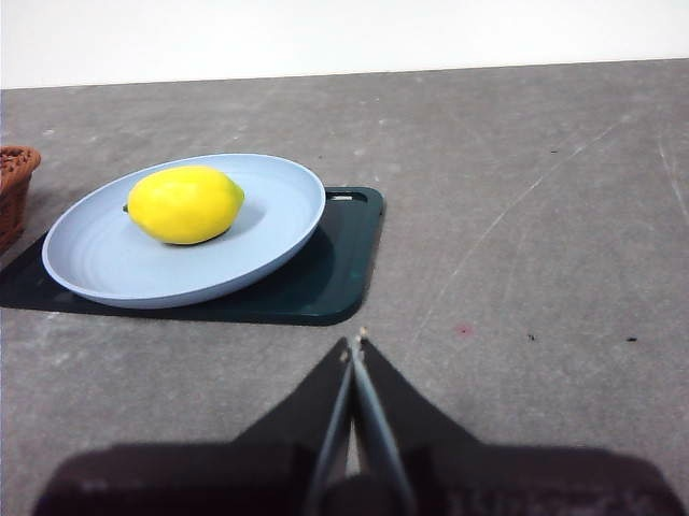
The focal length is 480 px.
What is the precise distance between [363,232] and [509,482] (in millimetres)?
312

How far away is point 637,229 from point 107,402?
35.6 cm

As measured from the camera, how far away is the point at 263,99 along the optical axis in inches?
25.78

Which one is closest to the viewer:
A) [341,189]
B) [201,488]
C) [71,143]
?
[201,488]

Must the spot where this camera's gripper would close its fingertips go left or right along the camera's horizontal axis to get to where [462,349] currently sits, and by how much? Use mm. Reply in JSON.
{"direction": "right", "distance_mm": 60}

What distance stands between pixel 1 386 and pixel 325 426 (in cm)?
27.8

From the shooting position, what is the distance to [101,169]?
1.675ft

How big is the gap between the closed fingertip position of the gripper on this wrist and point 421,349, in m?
0.156

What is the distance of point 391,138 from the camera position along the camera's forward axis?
1.684ft

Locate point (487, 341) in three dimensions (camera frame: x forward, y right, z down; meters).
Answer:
(0.273, 0.075, 0.048)

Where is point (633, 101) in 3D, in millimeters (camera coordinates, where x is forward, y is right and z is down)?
(534, 307, -170)

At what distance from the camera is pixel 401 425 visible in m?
0.085

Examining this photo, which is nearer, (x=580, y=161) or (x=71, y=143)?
(x=580, y=161)

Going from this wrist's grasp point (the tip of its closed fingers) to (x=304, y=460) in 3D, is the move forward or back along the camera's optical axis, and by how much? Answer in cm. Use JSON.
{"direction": "back", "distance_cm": 5.7}

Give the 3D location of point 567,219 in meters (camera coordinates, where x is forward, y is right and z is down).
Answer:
(0.361, 0.159, -0.027)

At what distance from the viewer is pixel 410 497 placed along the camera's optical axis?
69 mm

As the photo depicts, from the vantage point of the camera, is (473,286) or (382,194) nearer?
(473,286)

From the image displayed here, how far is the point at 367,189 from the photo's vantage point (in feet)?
1.343

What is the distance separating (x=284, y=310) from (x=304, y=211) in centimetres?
9.9

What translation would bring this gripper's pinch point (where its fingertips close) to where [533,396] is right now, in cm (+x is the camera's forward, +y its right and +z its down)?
(11.8, 8.8, 4.0)

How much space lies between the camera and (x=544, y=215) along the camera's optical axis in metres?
0.368

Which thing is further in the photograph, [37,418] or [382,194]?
[382,194]

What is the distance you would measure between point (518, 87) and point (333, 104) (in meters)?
0.231

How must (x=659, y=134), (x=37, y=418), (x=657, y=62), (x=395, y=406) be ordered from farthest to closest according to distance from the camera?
(x=657, y=62) > (x=659, y=134) > (x=37, y=418) > (x=395, y=406)

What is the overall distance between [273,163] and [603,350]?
11.15 inches

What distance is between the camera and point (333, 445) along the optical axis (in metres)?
0.092

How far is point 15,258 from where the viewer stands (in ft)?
1.208
